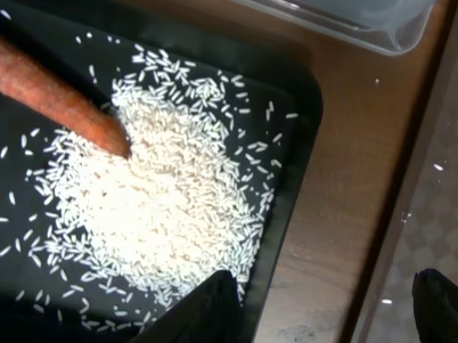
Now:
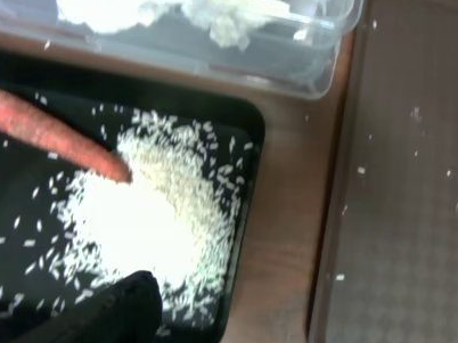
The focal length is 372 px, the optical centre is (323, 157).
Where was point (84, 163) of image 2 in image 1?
[65, 124]
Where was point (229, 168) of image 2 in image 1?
[263, 145]
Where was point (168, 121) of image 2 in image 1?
[182, 66]
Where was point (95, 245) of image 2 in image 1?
[84, 231]
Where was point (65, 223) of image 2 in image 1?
[46, 198]
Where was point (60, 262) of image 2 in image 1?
[42, 247]
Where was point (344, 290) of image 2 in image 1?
[389, 314]
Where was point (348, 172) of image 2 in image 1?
[420, 168]
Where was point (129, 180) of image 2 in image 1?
[127, 154]
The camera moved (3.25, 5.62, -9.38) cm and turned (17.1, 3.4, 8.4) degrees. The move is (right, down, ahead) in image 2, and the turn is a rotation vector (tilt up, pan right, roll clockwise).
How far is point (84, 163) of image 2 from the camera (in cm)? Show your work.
In image 1: (65, 124)
Lens distortion: small
Without the rotation = (65, 124) rotated by (-17.1, -3.4, -8.4) degrees = (27, 281)
Disparity in y = 281 − 163 = 118 px
Pixels from centre = 281 − 157 = 124 px
Depth = (focal length × move down − pixels from centre × move ahead) ÷ disparity = (372 × 5.62 − 124 × (-9.38)) ÷ 118 = (2090.64 − (-1163.12)) ÷ 118 = 3253.76 ÷ 118 = 27.6 cm
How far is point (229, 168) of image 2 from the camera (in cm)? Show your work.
In image 1: (263, 145)
Lens distortion: small
Without the rotation = (263, 145) rotated by (-17.1, -3.4, -8.4) degrees = (244, 270)
Disparity in y = 270 − 168 = 102 px
Pixels from centre = 270 − 157 = 113 px
Depth = (focal length × move down − pixels from centre × move ahead) ÷ disparity = (372 × 5.62 − 113 × (-9.38)) ÷ 102 = (2090.64 − (-1059.94)) ÷ 102 = 3150.58 ÷ 102 = 30.9 cm
